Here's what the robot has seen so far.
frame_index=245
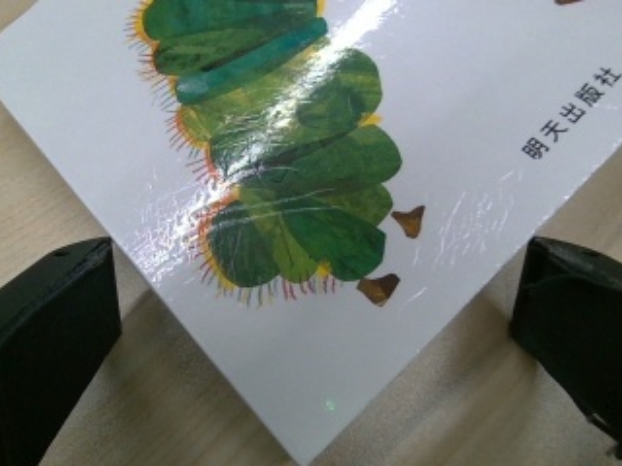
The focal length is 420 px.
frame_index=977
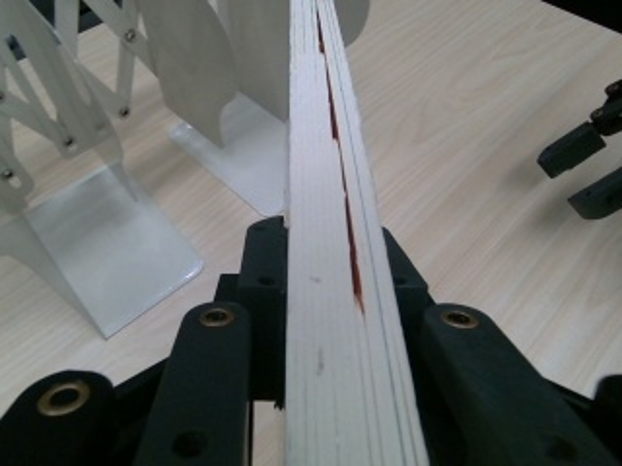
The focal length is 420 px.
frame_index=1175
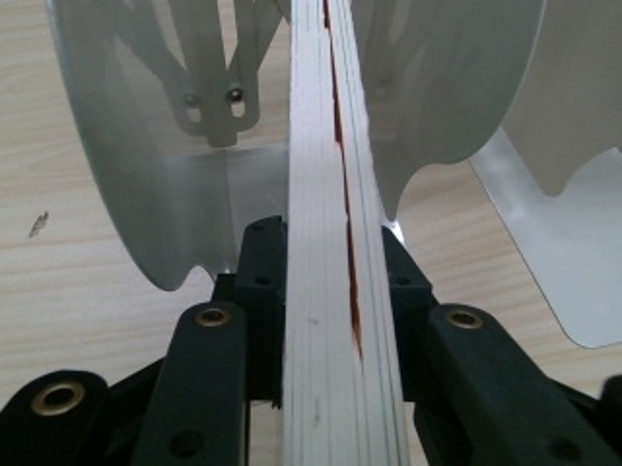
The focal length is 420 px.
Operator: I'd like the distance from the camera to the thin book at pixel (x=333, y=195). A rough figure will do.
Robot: Roughly 9cm.
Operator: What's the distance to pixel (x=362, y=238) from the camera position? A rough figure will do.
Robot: Roughly 8cm.
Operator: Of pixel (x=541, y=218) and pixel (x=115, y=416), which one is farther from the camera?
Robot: Pixel (x=541, y=218).
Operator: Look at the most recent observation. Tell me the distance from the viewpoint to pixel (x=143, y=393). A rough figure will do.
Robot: Roughly 7cm.
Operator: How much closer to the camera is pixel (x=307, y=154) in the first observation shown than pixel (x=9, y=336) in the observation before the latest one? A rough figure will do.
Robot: 17cm.
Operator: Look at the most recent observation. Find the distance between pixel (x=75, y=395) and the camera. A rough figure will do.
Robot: Roughly 6cm.
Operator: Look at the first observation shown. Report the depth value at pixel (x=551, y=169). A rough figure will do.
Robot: Roughly 9cm.
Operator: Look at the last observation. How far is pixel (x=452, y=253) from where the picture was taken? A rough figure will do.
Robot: Roughly 21cm.
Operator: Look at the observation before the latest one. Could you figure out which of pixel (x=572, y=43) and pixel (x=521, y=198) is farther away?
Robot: Pixel (x=572, y=43).
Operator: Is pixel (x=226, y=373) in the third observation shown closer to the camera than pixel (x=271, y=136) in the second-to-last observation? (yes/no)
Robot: Yes.
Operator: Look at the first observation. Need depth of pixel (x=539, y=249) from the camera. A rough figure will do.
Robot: Roughly 8cm.
